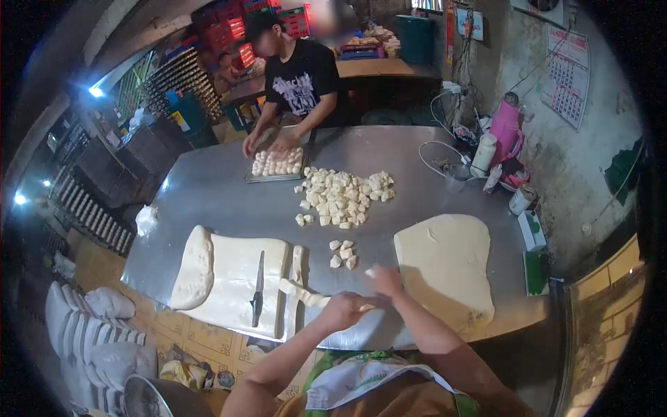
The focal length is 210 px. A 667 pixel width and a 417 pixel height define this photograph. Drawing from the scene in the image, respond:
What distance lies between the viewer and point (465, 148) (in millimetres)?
1005

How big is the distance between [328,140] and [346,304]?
3.676 feet

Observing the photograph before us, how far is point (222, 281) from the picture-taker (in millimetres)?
767

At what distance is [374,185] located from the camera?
35.11 inches

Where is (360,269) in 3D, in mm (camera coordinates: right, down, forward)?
(117, 204, 734)

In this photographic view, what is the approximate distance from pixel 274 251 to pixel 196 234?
1.398 ft

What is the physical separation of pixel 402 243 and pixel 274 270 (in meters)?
0.480

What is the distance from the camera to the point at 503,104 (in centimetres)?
73.5

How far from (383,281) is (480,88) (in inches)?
48.56

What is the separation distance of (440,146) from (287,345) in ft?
3.882

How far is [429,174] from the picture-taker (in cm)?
100.9

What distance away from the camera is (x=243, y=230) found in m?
0.941

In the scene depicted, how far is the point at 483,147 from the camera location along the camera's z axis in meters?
0.760

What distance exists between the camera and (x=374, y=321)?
616mm

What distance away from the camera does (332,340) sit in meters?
0.621

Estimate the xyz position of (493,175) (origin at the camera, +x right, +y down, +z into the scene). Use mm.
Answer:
(747, -164, 732)

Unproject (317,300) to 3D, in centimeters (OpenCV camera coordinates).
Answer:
(-3.1, 29.6, 67.4)
